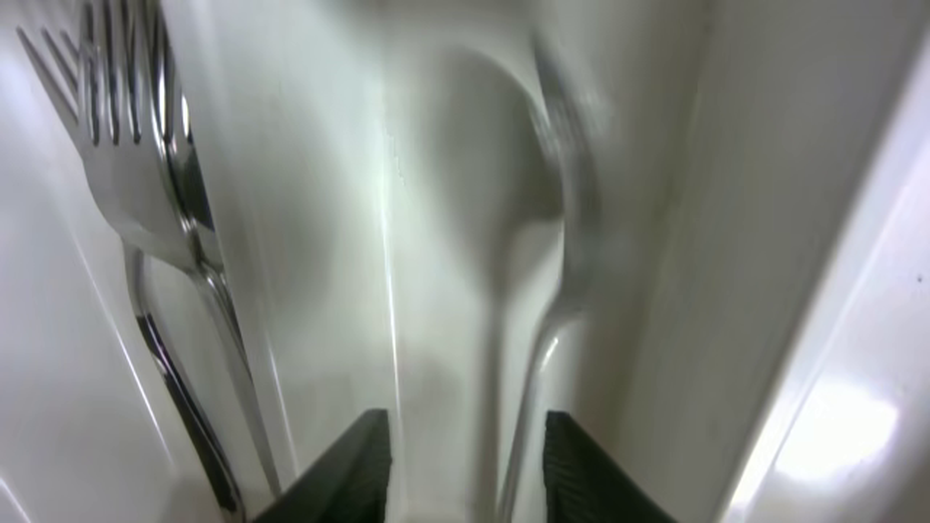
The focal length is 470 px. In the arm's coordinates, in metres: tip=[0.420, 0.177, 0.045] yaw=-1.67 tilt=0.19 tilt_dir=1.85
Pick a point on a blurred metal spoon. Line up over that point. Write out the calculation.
Blurred metal spoon: at (581, 249)
Where the gripper would land: (492, 294)
Offset right in the image ≈ 0.024 m
Offset up in the image ≈ 0.018 m
Image right, in the arm's axes = (cos(yaw), sin(yaw)) = (cos(-1.67), sin(-1.67)) = (-0.099, -0.995)
Image up, in the arm's axes = (-sin(yaw), cos(yaw)) = (0.995, -0.099)
Move = offset right × image right + offset up × image up = 0.024 × (-0.099, -0.995) + 0.018 × (0.995, -0.099) = (0.016, -0.026) m
Target = tip + move = (0.420, 0.177) + (0.016, -0.026) = (0.436, 0.151) m
Length of the move = √(0.016² + (-0.026)²) = 0.031 m
Lined up to begin with (within 0.02 m)? 0.031 ≥ 0.02, so no
